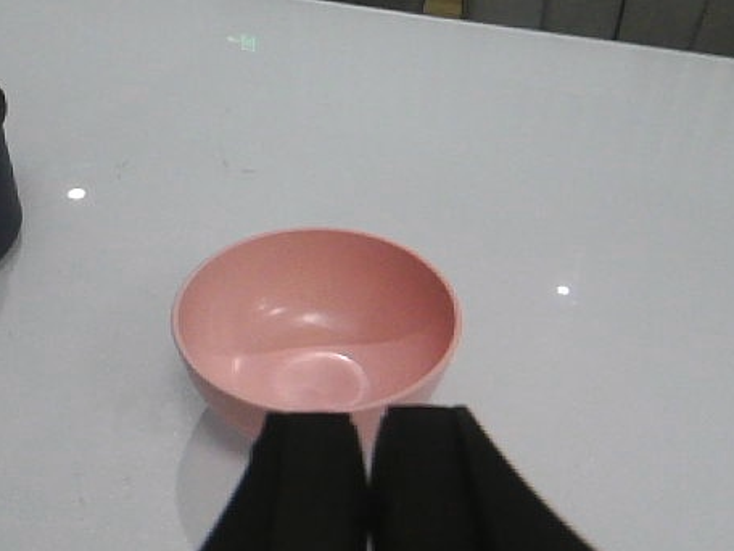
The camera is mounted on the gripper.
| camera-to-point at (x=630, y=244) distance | 53 cm |
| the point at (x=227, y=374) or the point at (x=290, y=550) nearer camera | The point at (x=290, y=550) |
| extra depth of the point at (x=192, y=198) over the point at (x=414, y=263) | 14 cm |
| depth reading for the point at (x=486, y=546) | 9 cm |
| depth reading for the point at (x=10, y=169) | 47 cm |
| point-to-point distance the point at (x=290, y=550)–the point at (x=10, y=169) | 44 cm |
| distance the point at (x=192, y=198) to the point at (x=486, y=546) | 48 cm |
